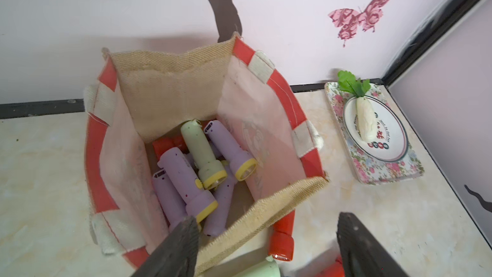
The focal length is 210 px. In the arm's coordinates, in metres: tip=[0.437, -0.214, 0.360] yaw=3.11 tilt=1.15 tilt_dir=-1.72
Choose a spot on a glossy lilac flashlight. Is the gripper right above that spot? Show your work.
Glossy lilac flashlight: pixel (172, 204)
Spot straight below the gripper: (213, 271)
Offset right in the image ≈ -0.081 m
Offset up in the image ≈ 0.082 m
Image right, in the arm's axes = (cos(yaw), sin(yaw)) = (cos(3.11), sin(3.11)) = (-1.000, 0.032)
Image up, in the arm's axes = (-sin(yaw), cos(yaw)) = (-0.032, -1.000)
Move = offset right * image right + offset up * image up = -0.081 * (-1.000, 0.032) + 0.082 * (-0.032, -1.000) = (0.078, -0.085) m
New position = tip + move = (0.437, -0.214) + (0.078, -0.085) = (0.515, -0.299) m
Length of the move = sqrt(0.078^2 + (-0.085)^2) = 0.115 m
Lined up (within 0.02 m)? 0.115 >= 0.02, so no
